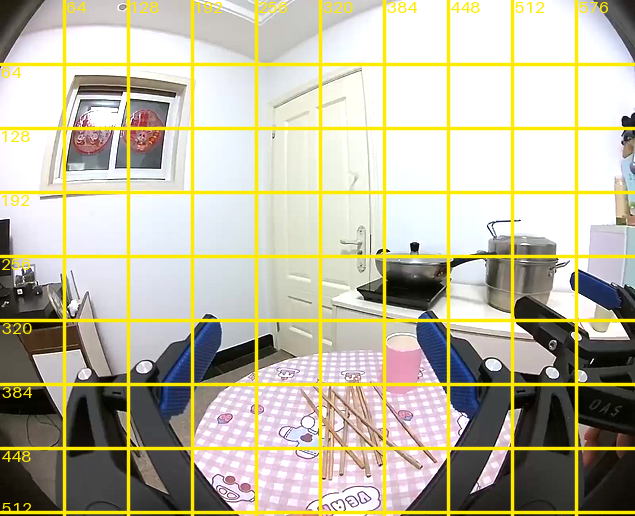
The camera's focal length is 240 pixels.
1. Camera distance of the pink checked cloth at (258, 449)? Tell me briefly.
276 mm.
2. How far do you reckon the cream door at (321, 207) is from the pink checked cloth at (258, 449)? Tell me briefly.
Roughly 1363 mm in a straight line.
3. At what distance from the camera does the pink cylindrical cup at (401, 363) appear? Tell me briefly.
It's roughly 411 mm from the lens.
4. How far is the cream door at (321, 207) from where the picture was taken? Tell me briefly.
1516 mm, roughly.
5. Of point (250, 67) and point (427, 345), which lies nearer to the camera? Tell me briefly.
Closer: point (427, 345)
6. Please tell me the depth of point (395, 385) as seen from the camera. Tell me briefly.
418 mm from the camera.
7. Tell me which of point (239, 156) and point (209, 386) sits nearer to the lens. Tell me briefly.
Point (209, 386) is nearer the lens.
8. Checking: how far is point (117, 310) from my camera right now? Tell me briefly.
1078 mm from the camera.
